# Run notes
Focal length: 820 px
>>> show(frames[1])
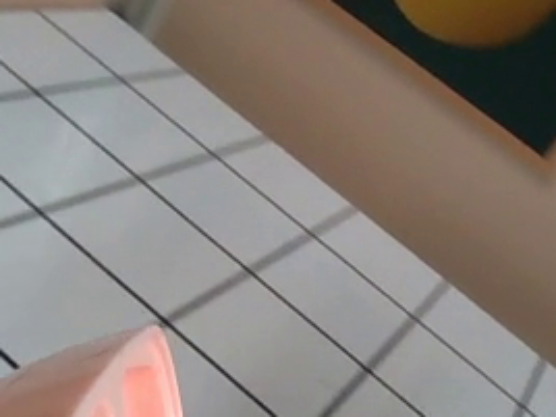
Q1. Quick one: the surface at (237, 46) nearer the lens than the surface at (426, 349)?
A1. No

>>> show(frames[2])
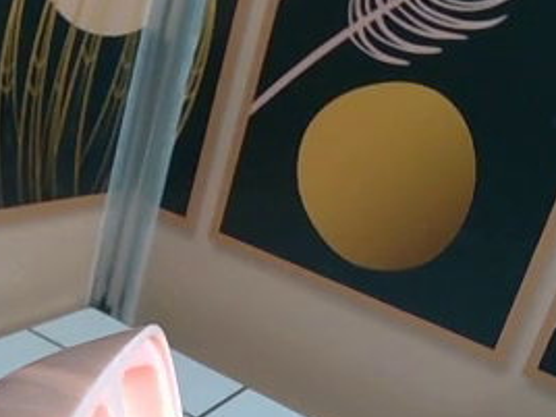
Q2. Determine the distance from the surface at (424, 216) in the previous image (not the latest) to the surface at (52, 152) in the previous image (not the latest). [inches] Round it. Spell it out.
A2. Fourteen inches

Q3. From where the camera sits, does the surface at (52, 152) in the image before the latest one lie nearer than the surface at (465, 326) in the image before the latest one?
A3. Yes

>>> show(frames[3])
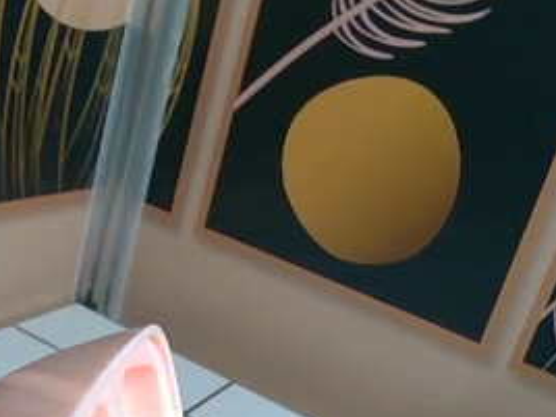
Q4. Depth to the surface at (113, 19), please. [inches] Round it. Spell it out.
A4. Thirty-two inches

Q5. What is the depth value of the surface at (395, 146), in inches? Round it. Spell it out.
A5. Thirty-one inches

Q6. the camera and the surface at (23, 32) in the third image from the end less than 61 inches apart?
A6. Yes

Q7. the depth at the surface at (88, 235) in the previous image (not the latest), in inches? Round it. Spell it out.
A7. Thirty-five inches

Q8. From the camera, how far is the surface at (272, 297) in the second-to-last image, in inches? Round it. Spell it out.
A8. Thirty-four inches

